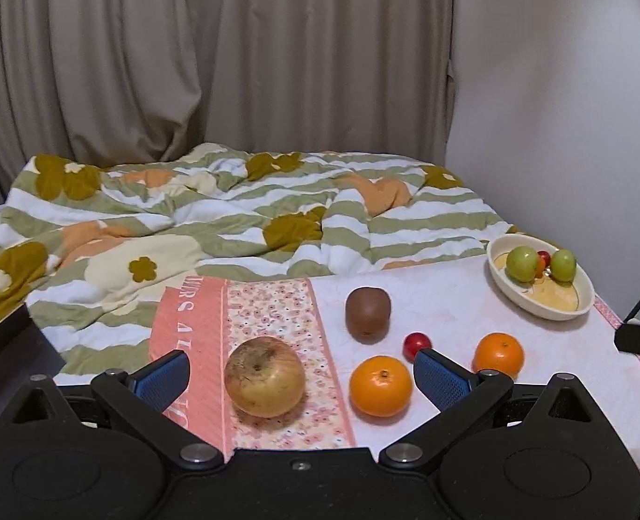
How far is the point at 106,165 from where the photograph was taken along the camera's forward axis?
1.19 metres

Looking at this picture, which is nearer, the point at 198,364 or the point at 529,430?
the point at 529,430

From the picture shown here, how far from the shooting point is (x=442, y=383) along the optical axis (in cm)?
11.5

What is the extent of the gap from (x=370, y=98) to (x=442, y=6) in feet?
1.89

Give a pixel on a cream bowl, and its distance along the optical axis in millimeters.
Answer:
(584, 305), 414 millimeters

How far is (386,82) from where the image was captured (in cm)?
143.2

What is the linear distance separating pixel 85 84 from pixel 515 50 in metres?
1.59

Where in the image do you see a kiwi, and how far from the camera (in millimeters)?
(367,311), 376 millimeters

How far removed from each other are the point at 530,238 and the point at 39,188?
49.86 inches

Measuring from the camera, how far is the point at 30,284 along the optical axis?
25.67 inches

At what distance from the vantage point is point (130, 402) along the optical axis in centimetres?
7.6

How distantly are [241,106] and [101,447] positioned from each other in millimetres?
1484

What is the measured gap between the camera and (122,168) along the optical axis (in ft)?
3.76

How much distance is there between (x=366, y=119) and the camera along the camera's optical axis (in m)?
1.51

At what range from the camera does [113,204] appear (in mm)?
866

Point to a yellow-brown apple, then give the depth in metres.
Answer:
(266, 376), 0.269 metres

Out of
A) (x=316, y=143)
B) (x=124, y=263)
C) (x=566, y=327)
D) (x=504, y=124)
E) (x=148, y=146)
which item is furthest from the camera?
(x=316, y=143)

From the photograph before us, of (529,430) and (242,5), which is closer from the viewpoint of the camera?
(529,430)

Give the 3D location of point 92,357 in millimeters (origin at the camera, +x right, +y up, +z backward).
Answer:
(-422, -179, -531)

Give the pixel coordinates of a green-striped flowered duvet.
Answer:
(218, 224)

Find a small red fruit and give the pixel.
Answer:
(416, 345)

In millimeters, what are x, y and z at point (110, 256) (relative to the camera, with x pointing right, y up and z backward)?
(-481, 13, -704)
